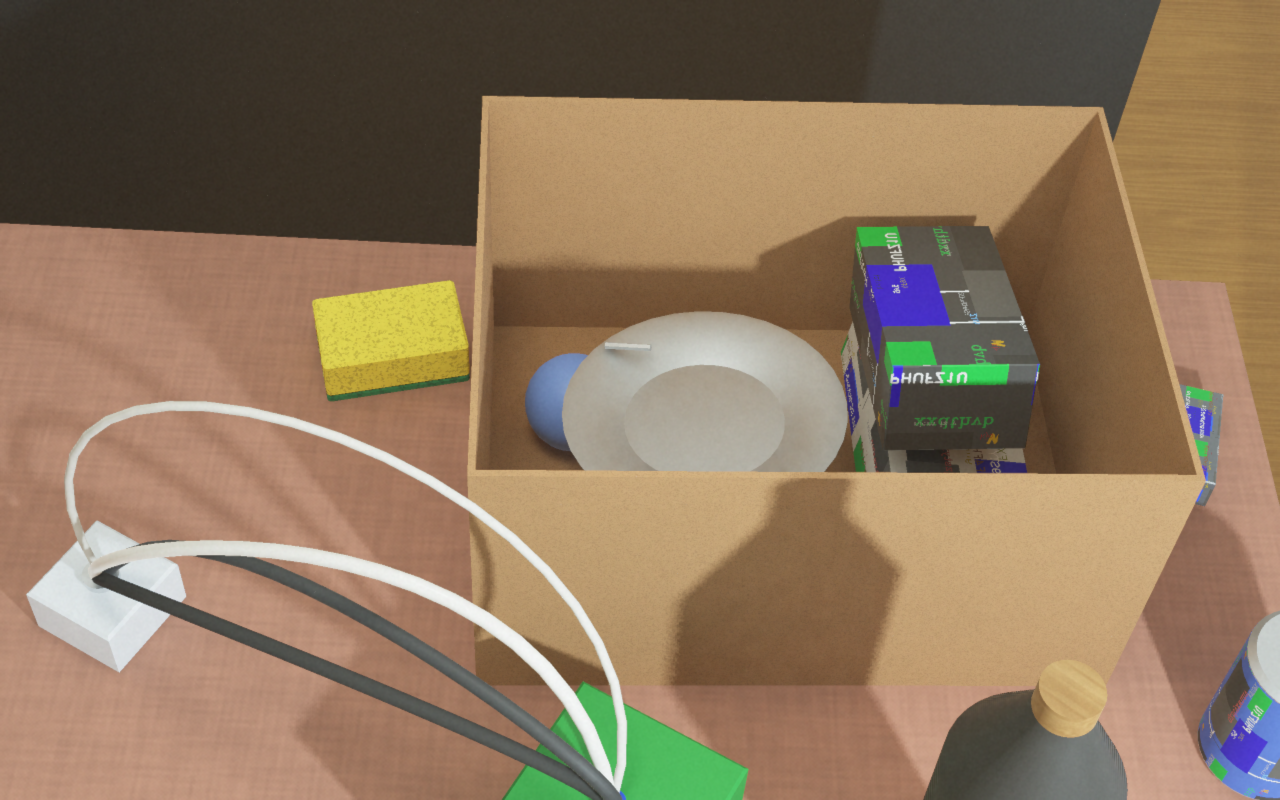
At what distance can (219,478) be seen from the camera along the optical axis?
4.031ft

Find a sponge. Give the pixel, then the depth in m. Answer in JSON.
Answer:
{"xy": [391, 340], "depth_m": 1.262}

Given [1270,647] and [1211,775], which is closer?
[1270,647]

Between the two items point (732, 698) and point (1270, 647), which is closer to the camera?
point (1270, 647)

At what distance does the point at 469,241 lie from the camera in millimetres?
1880

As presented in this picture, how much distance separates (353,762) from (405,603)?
0.116 metres

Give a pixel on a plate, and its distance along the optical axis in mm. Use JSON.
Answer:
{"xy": [705, 399], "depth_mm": 1188}

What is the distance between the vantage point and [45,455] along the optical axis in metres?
1.234

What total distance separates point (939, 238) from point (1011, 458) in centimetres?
15.5

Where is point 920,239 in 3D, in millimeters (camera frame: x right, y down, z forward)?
(187, -107, 1213)

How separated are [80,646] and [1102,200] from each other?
2.308 feet

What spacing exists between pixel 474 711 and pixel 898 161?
0.452 metres

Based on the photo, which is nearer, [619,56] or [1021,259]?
[1021,259]

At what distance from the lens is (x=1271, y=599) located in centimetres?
120.8

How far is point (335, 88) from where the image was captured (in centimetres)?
172.2

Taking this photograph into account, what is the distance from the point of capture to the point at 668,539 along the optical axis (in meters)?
1.019

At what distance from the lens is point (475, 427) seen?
98.8cm

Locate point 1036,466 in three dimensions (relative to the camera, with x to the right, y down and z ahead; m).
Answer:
(0.276, 0.046, 1.265)

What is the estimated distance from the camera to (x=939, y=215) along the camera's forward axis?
1245 mm
